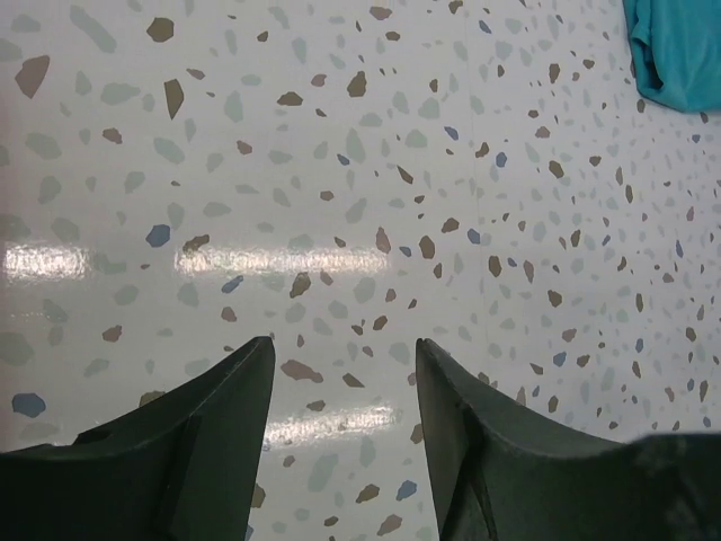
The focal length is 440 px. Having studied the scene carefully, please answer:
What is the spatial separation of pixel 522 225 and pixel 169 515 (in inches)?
15.18

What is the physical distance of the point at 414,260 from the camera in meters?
0.35

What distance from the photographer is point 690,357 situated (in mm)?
499

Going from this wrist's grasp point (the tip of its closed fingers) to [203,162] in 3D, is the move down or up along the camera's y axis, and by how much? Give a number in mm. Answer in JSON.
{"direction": "up", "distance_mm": 97}

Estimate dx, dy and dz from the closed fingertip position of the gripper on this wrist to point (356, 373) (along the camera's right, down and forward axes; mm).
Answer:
(0, 47, 170)

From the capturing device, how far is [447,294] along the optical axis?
359mm

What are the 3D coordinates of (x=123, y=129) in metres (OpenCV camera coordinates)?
(-0.150, -0.089, 0.266)

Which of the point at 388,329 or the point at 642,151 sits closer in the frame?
the point at 388,329

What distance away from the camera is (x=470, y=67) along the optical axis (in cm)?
39.3

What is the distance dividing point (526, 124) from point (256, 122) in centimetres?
25.9

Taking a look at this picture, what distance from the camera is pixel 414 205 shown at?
0.35 meters

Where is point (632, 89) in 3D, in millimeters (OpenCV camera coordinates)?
(303, -211, 497)

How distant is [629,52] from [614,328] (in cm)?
32.0

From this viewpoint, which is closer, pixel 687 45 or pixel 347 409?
pixel 347 409

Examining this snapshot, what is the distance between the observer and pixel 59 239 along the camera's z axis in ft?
0.81

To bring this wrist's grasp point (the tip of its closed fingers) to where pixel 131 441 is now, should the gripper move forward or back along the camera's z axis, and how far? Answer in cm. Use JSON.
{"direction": "back", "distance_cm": 8.2}

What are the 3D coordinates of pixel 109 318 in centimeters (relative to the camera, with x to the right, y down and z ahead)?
(-15.0, 2.6, 25.4)

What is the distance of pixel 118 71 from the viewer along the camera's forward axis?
0.27m

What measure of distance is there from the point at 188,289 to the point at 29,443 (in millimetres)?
114

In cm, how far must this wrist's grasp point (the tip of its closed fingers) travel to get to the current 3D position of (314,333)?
16.3

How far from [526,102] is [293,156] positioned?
9.71 inches

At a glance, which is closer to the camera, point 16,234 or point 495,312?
point 16,234

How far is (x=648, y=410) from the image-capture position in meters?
0.46

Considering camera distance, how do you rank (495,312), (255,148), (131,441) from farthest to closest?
(495,312) > (255,148) > (131,441)

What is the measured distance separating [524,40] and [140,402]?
0.45 metres

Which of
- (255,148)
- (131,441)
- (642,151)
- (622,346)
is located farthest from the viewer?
(642,151)

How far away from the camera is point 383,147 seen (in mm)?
345
